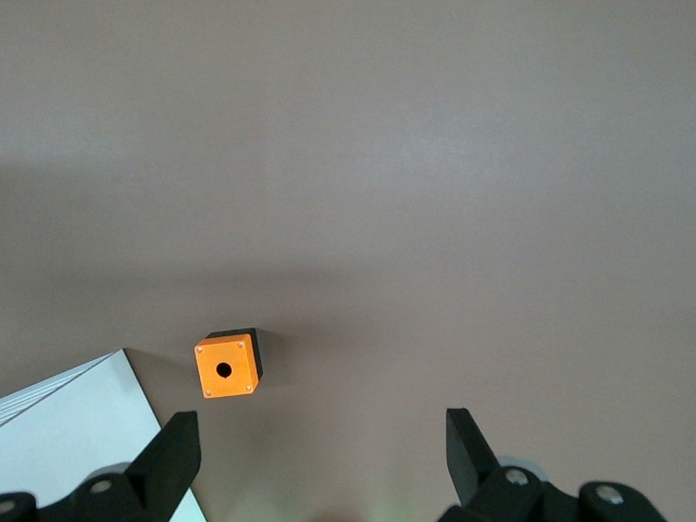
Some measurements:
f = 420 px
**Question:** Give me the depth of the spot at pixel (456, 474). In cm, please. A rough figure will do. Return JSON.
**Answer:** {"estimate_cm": 13}

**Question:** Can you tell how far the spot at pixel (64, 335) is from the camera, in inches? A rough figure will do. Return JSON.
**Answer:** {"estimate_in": 26}

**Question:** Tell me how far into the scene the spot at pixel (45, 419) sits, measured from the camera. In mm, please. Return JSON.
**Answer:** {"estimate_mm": 463}

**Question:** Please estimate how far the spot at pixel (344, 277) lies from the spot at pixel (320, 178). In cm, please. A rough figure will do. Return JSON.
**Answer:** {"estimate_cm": 15}

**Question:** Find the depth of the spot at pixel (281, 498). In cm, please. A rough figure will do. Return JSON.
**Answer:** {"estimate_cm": 69}

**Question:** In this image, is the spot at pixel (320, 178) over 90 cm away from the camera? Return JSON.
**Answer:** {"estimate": false}

